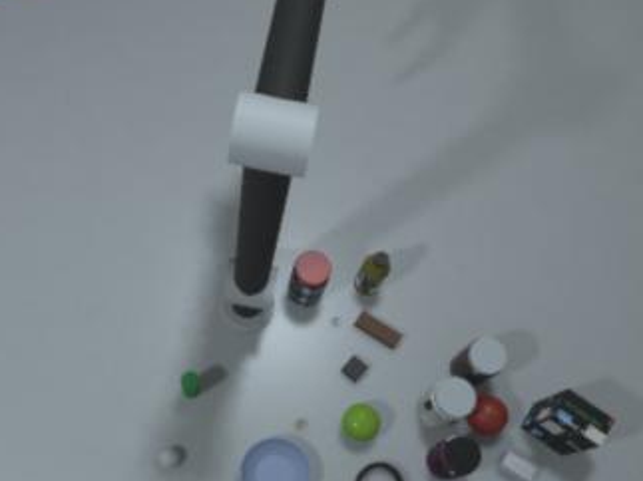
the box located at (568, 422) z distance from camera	134 centimeters.
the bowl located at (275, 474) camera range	138 centimeters.
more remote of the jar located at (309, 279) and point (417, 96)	Point (417, 96).
